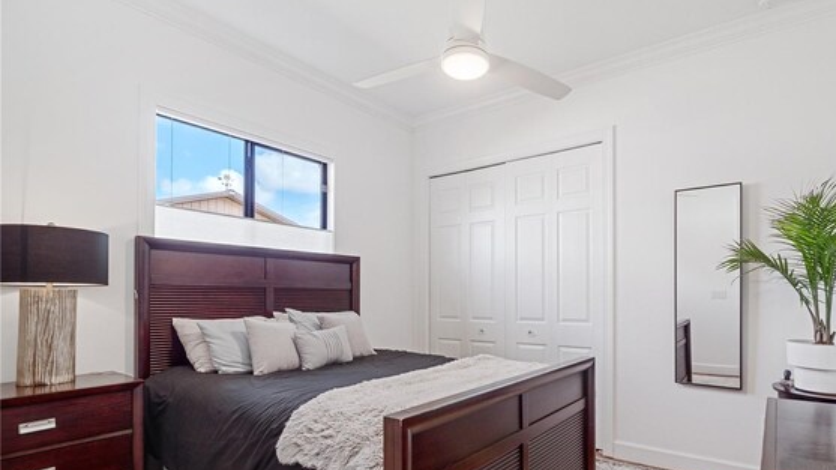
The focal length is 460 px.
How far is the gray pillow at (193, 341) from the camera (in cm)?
277.1
